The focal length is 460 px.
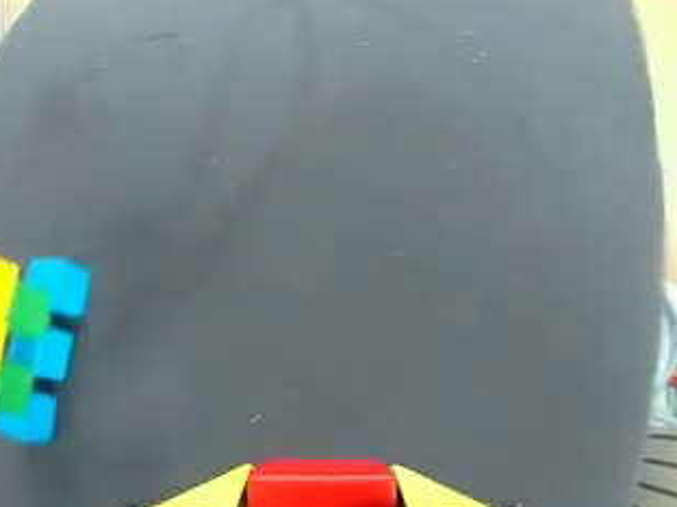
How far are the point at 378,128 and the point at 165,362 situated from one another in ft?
0.602

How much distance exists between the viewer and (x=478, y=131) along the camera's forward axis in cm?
25.4

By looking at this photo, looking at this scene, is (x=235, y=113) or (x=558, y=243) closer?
(x=558, y=243)

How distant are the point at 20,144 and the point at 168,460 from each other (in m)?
0.316

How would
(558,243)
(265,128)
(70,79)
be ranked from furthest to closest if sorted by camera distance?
(70,79) > (265,128) > (558,243)

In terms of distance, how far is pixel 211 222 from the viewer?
10.41 inches

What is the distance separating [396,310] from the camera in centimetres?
22.7

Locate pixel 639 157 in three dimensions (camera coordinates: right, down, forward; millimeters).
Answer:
(182, -63, 231)

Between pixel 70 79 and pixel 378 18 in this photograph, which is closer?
pixel 378 18

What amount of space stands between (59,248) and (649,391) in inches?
14.94

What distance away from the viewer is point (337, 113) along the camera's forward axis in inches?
10.82

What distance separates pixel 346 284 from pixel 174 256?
0.106 m

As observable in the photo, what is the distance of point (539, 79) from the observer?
0.851 ft

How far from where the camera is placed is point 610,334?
20.2 cm

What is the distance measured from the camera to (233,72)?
0.305 metres

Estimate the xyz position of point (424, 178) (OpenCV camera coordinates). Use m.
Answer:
(0.048, -0.042, 0.249)

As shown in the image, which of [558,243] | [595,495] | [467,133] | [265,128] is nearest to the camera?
[595,495]

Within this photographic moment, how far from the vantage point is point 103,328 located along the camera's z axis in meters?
0.255

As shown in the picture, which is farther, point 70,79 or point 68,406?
point 70,79

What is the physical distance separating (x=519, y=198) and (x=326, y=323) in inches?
4.91

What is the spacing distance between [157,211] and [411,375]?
184 mm

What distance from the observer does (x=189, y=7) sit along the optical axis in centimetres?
34.7

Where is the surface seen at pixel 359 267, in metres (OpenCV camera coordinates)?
(0.011, 0.007, 0.238)
